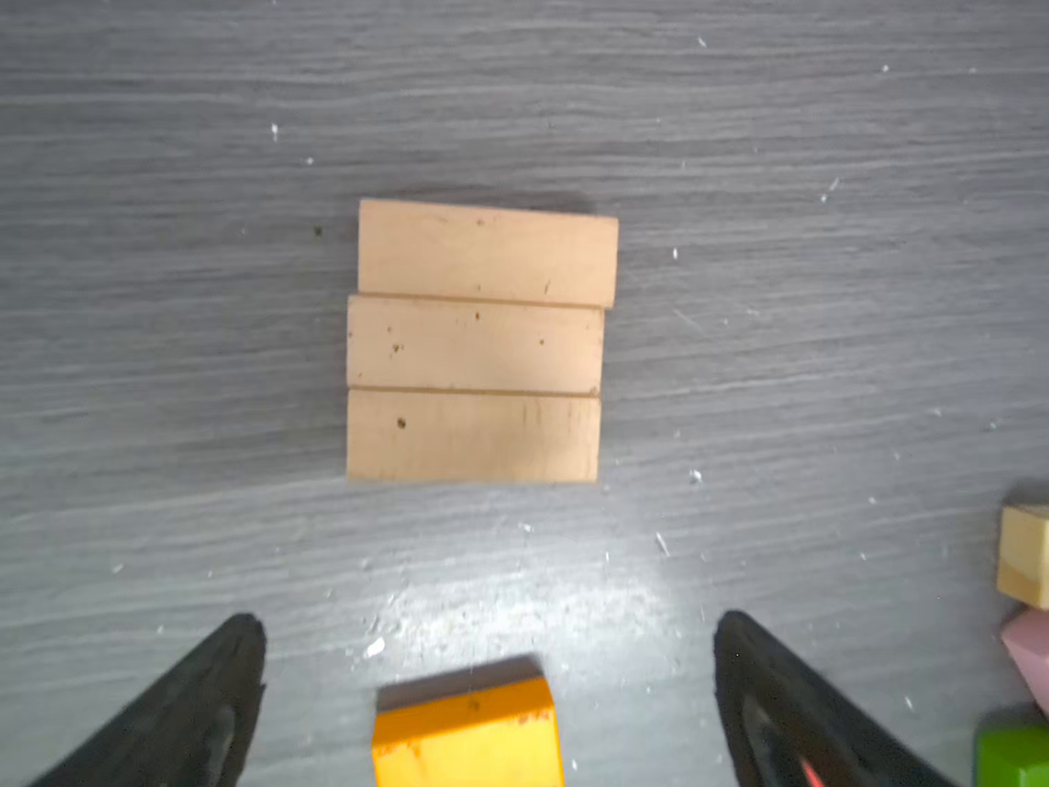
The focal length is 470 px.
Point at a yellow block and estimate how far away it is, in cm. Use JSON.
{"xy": [464, 752], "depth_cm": 14.3}
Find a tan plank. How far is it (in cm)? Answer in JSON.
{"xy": [418, 344], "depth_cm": 13.3}
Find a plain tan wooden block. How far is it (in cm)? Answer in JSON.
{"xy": [432, 250], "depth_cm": 13.1}
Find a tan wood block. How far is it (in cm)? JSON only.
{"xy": [1034, 535], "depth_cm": 16.3}
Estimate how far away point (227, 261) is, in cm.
14.1
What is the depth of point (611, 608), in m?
0.160
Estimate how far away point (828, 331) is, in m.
0.162
